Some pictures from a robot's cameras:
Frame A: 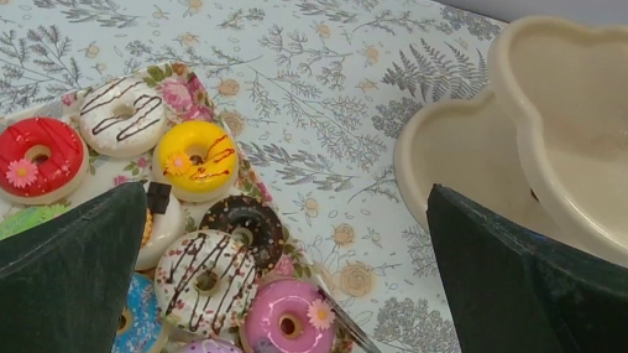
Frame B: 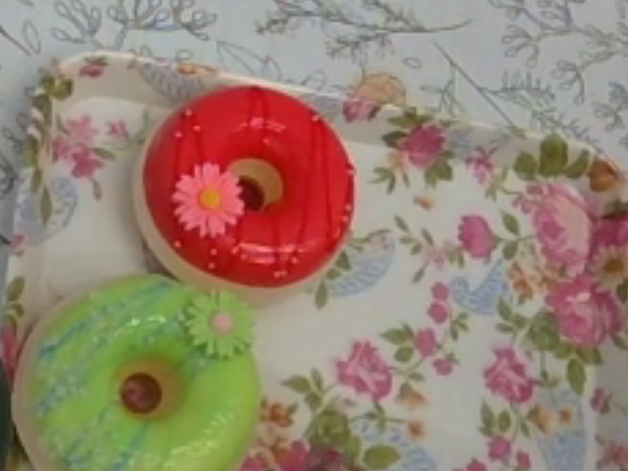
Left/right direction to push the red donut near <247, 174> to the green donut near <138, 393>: left.
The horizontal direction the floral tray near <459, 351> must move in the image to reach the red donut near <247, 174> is left.
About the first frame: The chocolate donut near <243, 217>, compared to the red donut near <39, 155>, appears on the right side in the image.
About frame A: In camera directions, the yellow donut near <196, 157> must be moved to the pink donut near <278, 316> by 2.8in to the right, 4.3in down and 2.5in back.
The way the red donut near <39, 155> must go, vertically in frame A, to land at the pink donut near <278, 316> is down.
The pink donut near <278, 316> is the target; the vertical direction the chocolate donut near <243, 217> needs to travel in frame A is down.
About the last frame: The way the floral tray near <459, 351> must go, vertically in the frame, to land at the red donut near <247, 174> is up.
